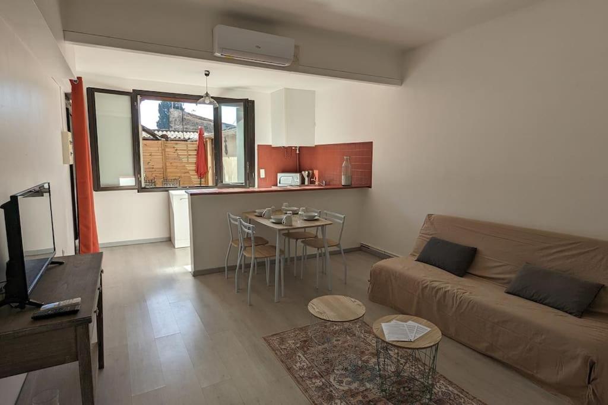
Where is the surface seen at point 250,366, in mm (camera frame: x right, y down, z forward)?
(-358, 1094, 2275)

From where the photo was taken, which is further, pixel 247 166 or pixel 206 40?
pixel 247 166

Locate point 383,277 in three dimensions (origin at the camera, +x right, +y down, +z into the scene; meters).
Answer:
(0.74, 0.70, 3.19)

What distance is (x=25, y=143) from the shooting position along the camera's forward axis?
6.93 feet

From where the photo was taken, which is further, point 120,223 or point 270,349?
point 120,223

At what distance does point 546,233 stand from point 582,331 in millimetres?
910

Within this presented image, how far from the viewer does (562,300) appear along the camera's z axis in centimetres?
228

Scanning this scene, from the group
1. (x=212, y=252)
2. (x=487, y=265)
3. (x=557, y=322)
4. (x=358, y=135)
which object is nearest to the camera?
(x=557, y=322)

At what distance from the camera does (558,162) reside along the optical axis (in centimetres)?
271

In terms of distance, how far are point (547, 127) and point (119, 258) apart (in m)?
5.04

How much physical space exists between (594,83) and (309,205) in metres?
3.04

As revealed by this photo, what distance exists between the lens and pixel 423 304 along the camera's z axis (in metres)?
2.81

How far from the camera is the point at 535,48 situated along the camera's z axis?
2812 millimetres

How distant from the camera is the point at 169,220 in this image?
221 inches

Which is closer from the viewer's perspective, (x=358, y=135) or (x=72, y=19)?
(x=72, y=19)

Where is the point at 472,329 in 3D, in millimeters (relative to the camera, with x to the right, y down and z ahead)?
(1205, 909, 2447)

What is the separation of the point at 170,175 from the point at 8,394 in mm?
4960

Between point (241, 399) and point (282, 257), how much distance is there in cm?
162

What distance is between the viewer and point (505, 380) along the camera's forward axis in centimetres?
215

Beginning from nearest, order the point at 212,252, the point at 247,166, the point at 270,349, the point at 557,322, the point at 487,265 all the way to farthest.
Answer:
the point at 557,322, the point at 270,349, the point at 487,265, the point at 212,252, the point at 247,166

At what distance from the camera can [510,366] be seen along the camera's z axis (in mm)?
2275

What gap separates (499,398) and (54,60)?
3673mm

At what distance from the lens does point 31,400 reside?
1.90 metres
